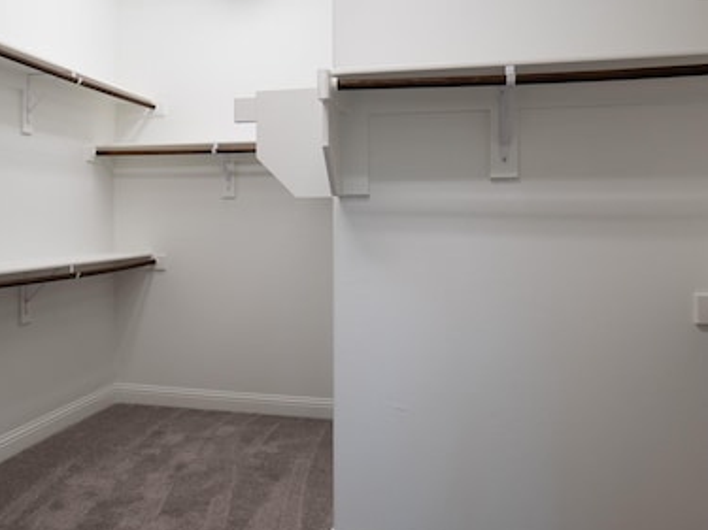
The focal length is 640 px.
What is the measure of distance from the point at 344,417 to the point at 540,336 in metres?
0.68

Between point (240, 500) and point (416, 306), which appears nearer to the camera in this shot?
point (416, 306)

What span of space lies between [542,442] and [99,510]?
1656mm

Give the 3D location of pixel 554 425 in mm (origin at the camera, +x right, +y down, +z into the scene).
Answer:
(602, 488, 2114)

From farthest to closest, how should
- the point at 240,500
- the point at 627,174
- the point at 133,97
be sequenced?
the point at 133,97 → the point at 240,500 → the point at 627,174

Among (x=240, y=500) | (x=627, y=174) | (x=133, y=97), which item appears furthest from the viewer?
(x=133, y=97)

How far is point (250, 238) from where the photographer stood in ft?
12.2

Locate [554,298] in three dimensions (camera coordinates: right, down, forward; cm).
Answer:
(61, 10, 210)

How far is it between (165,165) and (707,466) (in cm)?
300

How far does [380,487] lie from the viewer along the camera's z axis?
7.19 ft

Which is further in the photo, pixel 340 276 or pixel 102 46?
pixel 102 46

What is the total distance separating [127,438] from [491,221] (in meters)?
2.24

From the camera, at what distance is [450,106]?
2087 mm

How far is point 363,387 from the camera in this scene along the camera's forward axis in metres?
2.18

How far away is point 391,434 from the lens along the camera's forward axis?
2177mm

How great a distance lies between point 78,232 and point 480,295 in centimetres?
237

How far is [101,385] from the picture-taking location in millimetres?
3719

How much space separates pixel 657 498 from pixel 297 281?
2115 mm

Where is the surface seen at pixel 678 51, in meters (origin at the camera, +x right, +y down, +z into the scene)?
(0.83, -0.56, 1.75)

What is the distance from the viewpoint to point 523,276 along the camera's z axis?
6.89ft

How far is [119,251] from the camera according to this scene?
3.79 meters

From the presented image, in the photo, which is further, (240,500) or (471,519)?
(240,500)

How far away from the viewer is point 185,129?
3.73 metres
